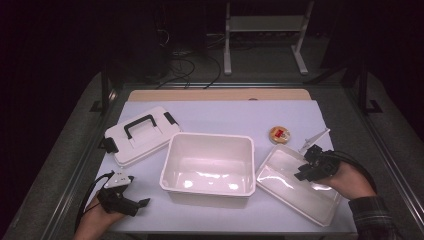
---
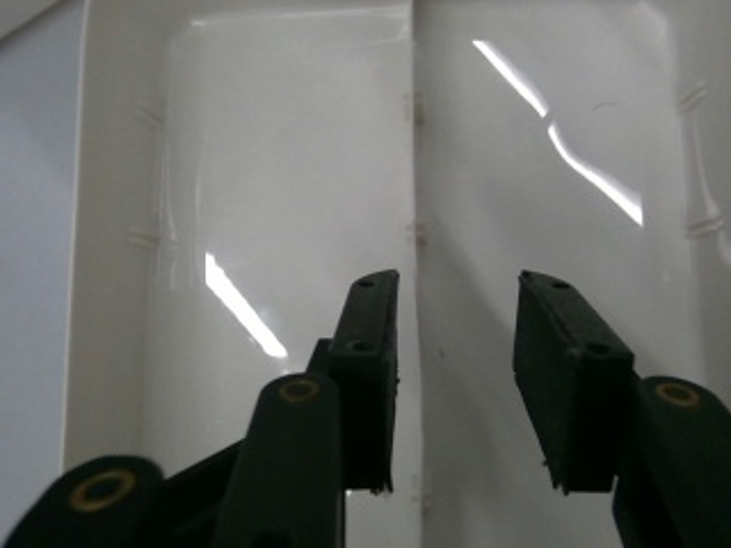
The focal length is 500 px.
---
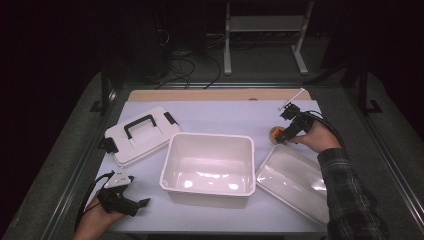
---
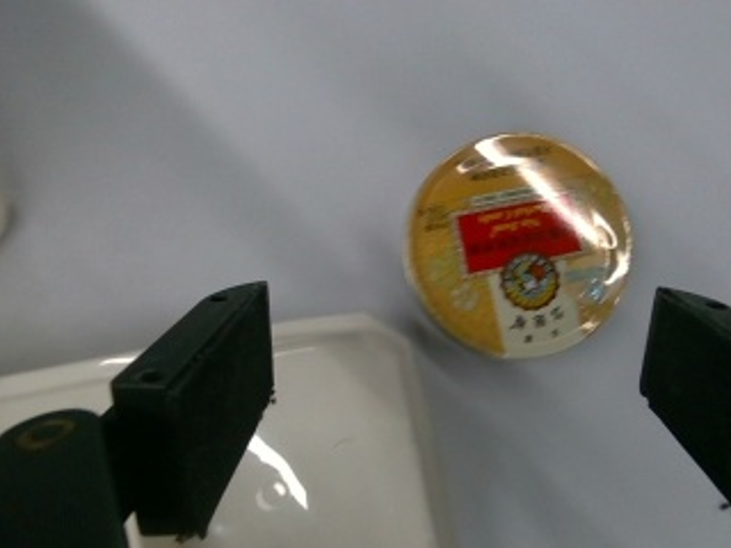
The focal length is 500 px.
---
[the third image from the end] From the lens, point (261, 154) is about 6 in away.
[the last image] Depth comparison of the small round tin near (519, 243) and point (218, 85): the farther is point (218, 85).
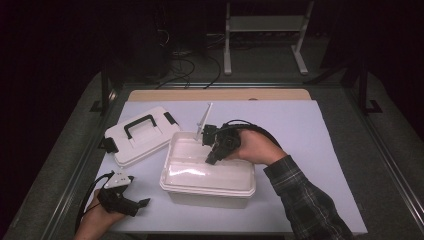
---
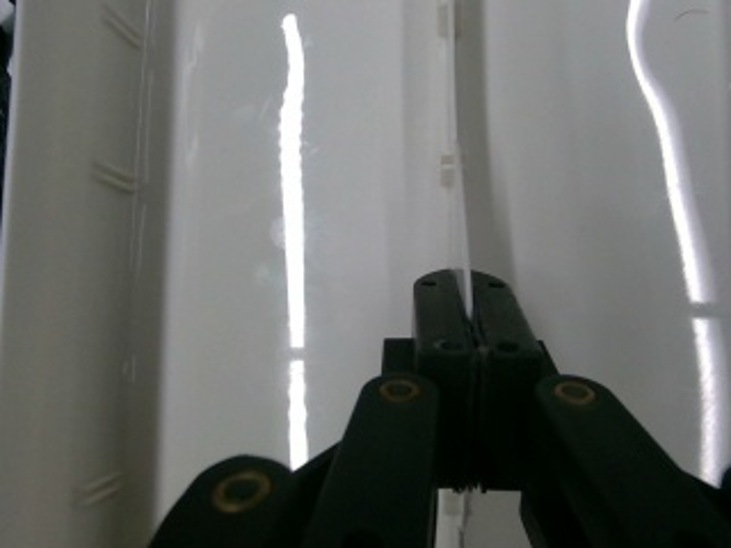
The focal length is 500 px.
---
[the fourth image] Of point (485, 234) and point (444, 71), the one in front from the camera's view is point (485, 234).
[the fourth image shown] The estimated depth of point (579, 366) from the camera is 7 in.
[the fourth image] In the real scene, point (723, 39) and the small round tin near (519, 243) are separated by 5 in, point to point.
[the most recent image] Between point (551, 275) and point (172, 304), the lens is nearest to point (551, 275).
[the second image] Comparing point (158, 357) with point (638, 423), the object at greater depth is point (158, 357).
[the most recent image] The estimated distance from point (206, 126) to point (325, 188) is 2 in.
